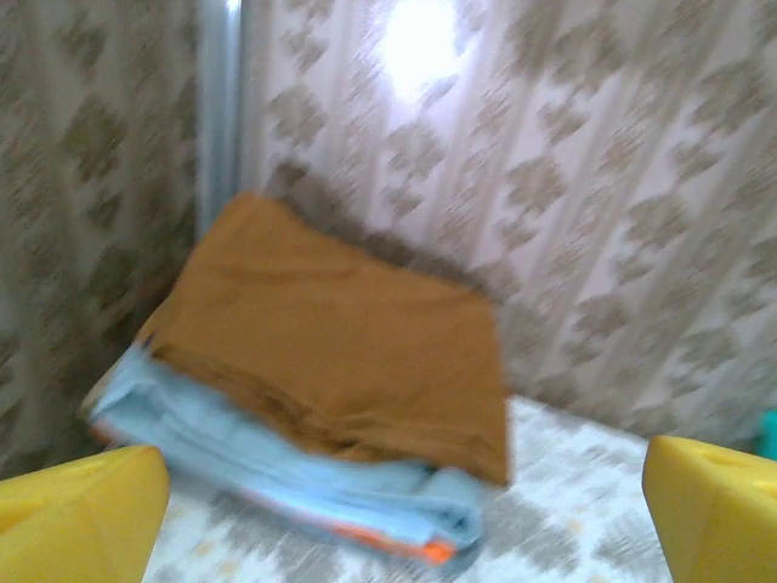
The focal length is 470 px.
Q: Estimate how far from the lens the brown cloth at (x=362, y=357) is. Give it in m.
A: 0.446 metres
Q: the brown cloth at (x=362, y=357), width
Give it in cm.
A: 31.9 centimetres
